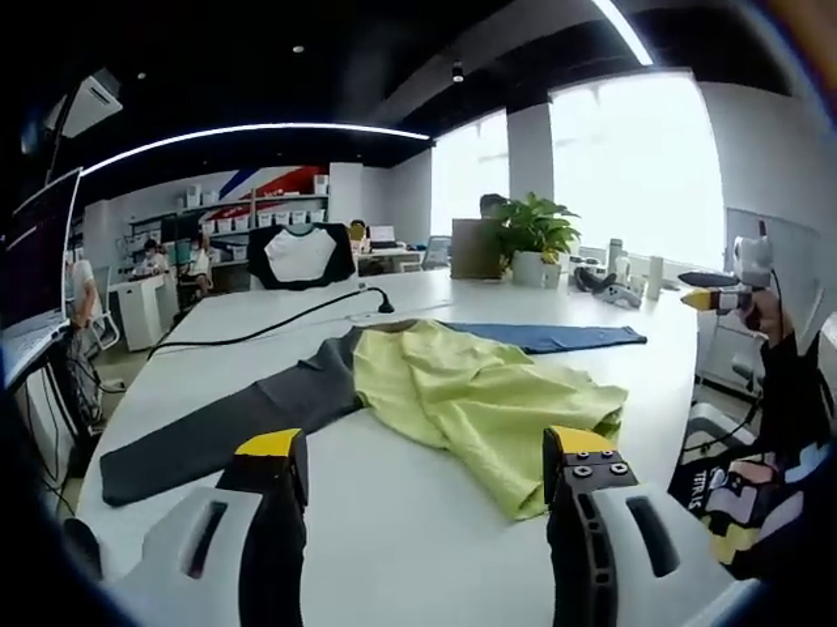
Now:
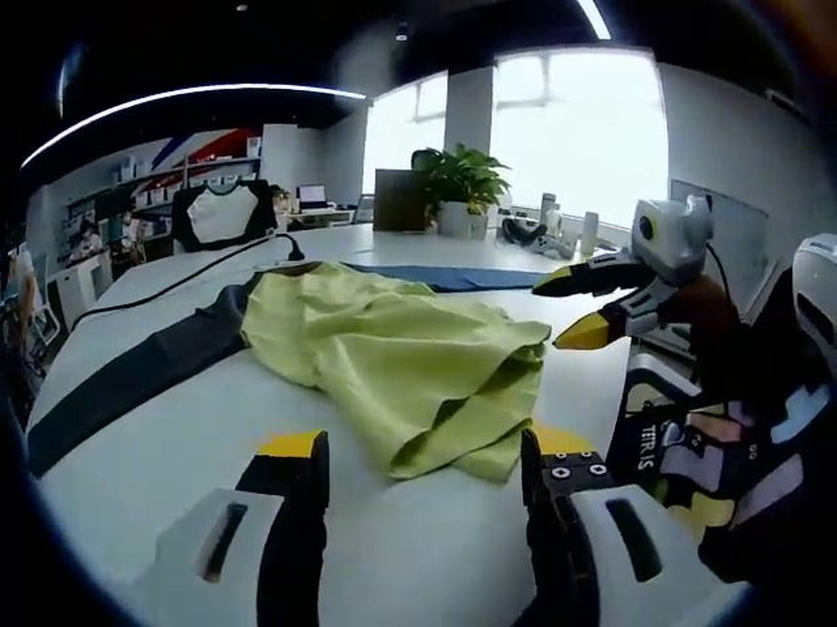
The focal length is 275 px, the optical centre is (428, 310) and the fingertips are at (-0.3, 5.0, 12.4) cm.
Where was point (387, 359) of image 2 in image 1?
[502, 425]
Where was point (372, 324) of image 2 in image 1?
[482, 391]
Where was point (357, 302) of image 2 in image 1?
[467, 369]
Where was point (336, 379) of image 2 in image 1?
[466, 444]
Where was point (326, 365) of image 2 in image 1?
[452, 430]
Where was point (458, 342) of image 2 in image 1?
[558, 411]
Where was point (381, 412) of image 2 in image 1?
[506, 471]
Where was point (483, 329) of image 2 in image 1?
[575, 396]
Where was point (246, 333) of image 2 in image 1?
[364, 394]
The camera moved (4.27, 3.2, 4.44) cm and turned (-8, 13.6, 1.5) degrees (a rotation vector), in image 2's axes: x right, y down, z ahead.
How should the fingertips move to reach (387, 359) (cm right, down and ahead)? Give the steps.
Same point in image 1: (502, 425)
Lens distortion: too large to triangulate
Depth by eye ≈ 19.5 cm
Right of the camera ≈ -3.0 cm
Down from the camera ≈ 3.6 cm
From the fingertips = (right, down, depth) - fingertips = (-3.0, 3.6, 19.5) - (-0.3, 5.0, 12.4) = (-2.7, -1.4, 7.1) cm
Between the fingers? no
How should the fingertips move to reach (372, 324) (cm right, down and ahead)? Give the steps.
Same point in image 1: (482, 391)
Lens distortion: too large to triangulate
Depth by eye ≈ 23.8 cm
Right of the camera ≈ -5.0 cm
Down from the camera ≈ 1.2 cm
From the fingertips = (right, down, depth) - fingertips = (-5.0, 1.2, 23.8) - (-0.3, 5.0, 12.4) = (-4.7, -3.8, 11.4) cm
Between the fingers? no
